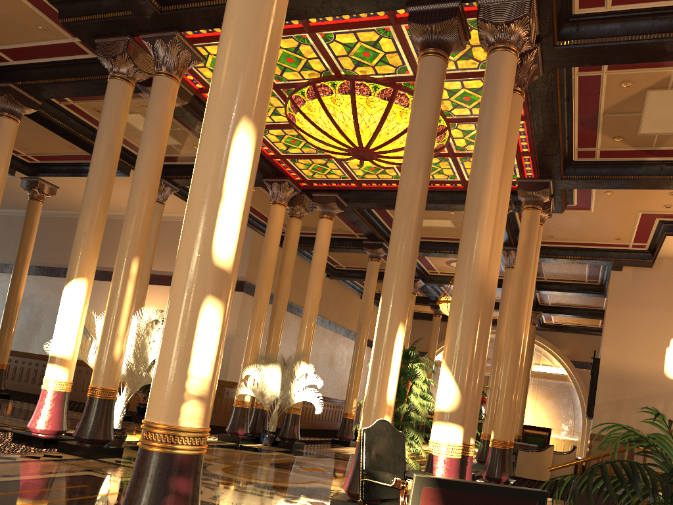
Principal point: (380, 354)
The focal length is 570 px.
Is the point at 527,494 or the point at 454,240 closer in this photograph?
the point at 527,494

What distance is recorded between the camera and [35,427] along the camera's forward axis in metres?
7.73

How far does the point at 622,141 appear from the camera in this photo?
31.7 feet

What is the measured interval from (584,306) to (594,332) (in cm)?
442

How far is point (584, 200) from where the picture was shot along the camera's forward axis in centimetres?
1230

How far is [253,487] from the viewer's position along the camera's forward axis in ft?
22.9

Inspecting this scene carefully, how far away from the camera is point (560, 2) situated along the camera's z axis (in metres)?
6.64

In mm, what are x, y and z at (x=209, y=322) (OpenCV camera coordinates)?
(-957, -176, 3168)

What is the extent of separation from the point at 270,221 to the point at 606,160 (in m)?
7.01

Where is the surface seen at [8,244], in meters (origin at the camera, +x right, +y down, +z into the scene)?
(-13.42, -3.94, 20.46)

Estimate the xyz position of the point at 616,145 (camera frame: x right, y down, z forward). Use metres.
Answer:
(3.99, -3.59, 9.83)

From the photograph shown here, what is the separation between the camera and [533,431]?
78.6 feet

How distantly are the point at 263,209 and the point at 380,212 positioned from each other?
11.5ft

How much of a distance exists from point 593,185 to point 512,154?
440 cm

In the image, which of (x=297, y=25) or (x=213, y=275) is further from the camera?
(x=297, y=25)

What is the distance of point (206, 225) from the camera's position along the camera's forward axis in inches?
125

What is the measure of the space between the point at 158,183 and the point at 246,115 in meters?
5.43

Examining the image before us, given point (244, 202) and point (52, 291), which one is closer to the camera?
point (244, 202)

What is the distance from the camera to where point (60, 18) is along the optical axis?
8.12 m

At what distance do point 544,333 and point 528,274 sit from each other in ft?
56.6

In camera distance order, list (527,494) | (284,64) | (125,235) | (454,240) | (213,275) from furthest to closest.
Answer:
1. (454,240)
2. (284,64)
3. (125,235)
4. (213,275)
5. (527,494)

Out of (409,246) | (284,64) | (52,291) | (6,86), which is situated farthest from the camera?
(52,291)

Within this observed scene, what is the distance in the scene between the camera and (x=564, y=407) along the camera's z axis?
86.7 ft
